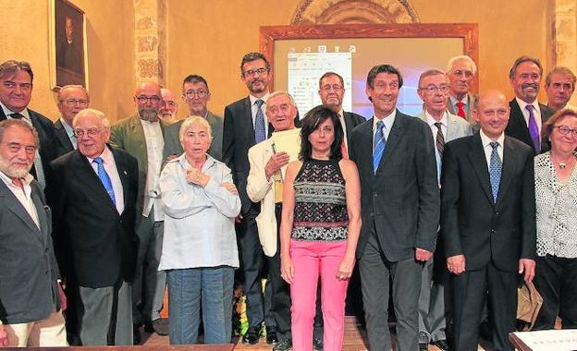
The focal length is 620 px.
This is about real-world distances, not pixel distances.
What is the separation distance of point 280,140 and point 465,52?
345cm

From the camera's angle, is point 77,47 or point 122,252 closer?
point 122,252

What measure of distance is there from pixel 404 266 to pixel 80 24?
3.93m

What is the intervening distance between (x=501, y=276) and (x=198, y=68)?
533 cm

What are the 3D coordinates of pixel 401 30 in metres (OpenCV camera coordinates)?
(1.16, -1.50, 6.33)

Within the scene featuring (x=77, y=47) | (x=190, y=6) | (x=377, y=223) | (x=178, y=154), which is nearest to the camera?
(x=377, y=223)

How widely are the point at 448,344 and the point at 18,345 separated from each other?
2.47 metres

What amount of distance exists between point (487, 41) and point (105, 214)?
582 centimetres

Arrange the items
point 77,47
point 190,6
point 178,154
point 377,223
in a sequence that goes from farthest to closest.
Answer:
point 190,6 → point 77,47 → point 178,154 → point 377,223

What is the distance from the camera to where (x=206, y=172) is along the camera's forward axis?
341 centimetres

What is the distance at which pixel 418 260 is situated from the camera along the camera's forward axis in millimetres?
3287

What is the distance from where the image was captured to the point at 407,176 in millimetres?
3271

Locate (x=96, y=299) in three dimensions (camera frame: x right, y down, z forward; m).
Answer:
(-1.06, 0.69, 3.39)

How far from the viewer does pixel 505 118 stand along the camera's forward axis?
3.29 m

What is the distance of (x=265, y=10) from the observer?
780 cm

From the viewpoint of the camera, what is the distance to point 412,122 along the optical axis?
3.34 meters

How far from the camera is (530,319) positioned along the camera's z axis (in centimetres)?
366

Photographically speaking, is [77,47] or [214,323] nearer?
[214,323]

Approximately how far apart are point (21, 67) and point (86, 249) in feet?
3.67

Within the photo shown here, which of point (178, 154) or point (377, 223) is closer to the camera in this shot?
point (377, 223)

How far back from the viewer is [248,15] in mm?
7805

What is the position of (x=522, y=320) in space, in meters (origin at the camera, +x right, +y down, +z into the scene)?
(1.42, 0.88, 3.72)

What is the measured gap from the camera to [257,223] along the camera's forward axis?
362cm
